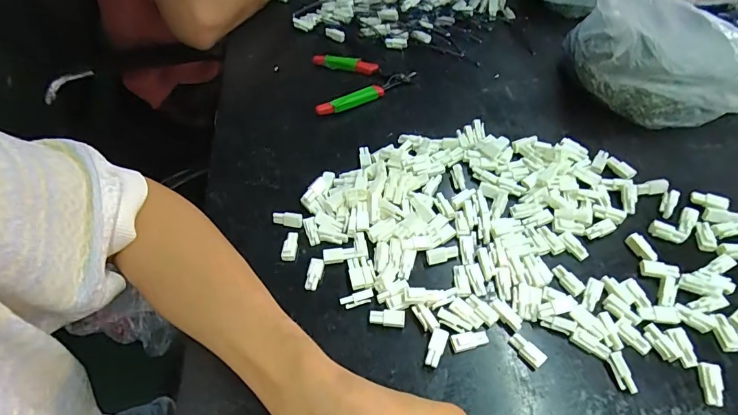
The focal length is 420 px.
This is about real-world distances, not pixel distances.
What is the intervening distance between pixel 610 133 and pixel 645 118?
0.121 feet

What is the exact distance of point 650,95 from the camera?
1.290 ft

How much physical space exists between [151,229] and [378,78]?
29.3 cm

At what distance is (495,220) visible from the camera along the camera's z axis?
13.77 inches

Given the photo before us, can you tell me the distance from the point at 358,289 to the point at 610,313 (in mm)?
181

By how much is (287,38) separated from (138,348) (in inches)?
35.72

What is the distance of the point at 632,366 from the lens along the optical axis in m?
0.282

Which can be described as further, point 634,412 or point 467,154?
point 467,154

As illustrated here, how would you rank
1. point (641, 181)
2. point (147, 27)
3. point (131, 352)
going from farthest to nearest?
point (131, 352)
point (147, 27)
point (641, 181)

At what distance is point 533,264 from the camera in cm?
32.3

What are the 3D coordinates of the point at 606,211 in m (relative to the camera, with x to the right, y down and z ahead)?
(0.198, 0.004, 0.352)

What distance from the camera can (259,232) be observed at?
0.365m

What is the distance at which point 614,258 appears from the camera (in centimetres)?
33.6

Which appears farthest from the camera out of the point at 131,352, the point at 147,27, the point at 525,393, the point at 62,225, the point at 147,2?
the point at 131,352

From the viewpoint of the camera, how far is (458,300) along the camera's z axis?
1.023ft

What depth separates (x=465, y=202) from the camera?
0.362m

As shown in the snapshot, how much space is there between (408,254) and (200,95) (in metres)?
0.751

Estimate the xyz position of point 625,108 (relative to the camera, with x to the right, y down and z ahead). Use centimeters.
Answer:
(24.8, -9.6, 41.0)

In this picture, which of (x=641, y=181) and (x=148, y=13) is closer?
(x=641, y=181)

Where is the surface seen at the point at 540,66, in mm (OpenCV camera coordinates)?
(200, -165, 493)

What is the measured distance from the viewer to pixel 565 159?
382 mm

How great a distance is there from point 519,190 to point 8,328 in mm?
362
